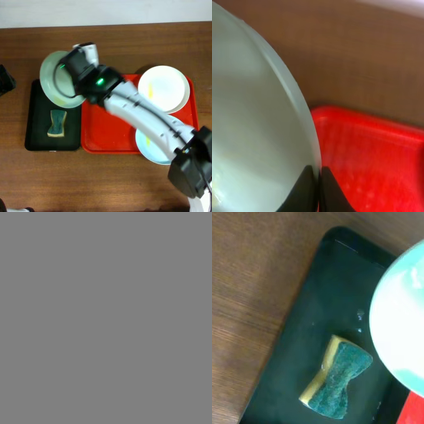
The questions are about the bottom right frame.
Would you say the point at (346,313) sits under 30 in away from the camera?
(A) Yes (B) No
(A)
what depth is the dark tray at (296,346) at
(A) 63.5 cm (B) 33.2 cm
(B)
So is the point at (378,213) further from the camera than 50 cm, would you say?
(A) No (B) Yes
(A)
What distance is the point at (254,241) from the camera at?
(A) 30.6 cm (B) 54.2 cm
(A)
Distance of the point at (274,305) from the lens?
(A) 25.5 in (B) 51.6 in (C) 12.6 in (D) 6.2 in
(C)
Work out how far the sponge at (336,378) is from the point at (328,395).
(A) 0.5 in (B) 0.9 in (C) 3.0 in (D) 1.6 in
(B)
